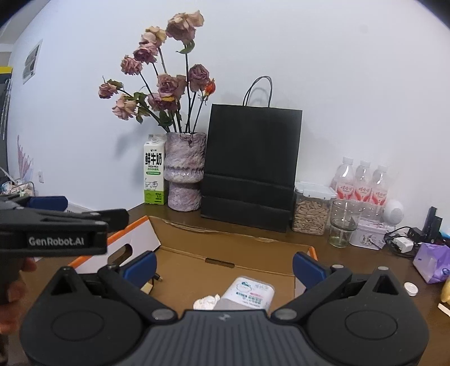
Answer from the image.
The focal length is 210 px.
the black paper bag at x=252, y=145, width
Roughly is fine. 25 cm.
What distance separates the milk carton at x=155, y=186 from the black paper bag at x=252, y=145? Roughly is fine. 35 cm.
